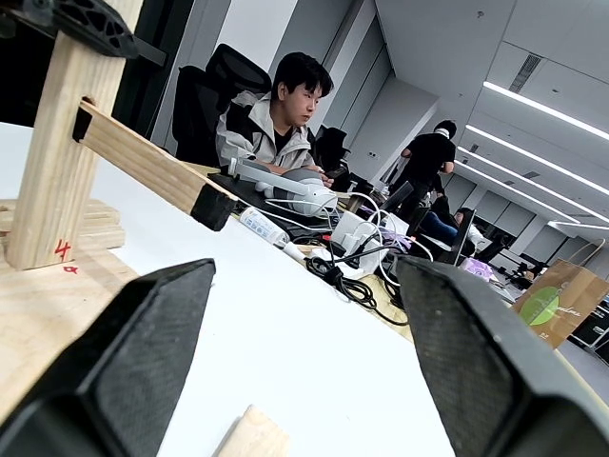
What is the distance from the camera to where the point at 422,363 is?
0.271 feet

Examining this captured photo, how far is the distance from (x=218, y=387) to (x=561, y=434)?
210 mm

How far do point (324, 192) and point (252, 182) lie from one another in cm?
22.2

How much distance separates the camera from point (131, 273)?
0.802 feet

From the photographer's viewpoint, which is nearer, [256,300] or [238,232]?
[256,300]

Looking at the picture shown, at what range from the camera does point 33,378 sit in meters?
0.141

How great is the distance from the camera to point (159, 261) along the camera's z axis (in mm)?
313

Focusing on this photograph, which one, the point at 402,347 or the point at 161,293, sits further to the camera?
the point at 402,347

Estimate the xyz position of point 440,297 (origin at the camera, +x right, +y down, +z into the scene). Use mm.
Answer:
(34, 13, 73)

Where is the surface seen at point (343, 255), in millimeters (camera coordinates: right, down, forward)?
(83, 20, 591)

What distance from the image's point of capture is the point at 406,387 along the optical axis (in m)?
0.336

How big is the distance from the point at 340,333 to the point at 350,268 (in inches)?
8.09

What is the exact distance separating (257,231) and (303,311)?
8.05 inches

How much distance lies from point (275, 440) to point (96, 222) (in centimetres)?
25.0

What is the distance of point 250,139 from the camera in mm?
1102

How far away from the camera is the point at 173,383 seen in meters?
0.074

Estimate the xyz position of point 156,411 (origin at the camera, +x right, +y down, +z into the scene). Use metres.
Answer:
(-0.034, 0.038, 0.066)

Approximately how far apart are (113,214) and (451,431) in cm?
33.2

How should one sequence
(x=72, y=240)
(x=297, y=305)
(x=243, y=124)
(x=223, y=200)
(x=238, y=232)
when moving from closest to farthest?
(x=223, y=200) < (x=72, y=240) < (x=297, y=305) < (x=238, y=232) < (x=243, y=124)

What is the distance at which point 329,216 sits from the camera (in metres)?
0.751

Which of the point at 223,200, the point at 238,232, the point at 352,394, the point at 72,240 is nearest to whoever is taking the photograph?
the point at 223,200

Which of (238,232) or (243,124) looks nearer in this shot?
(238,232)

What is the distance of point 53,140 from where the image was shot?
0.173 meters
